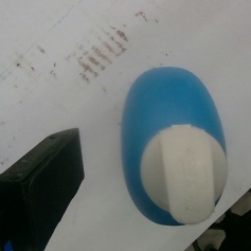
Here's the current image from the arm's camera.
Let me know the depth of the white cap at x=185, y=172. A rough figure will do. Tell me briefly.
About 0.08 meters from the camera.
What's the actual width across the white cap at x=185, y=172? A rough figure will do. Tell me briefly.
roughly 0.03 meters
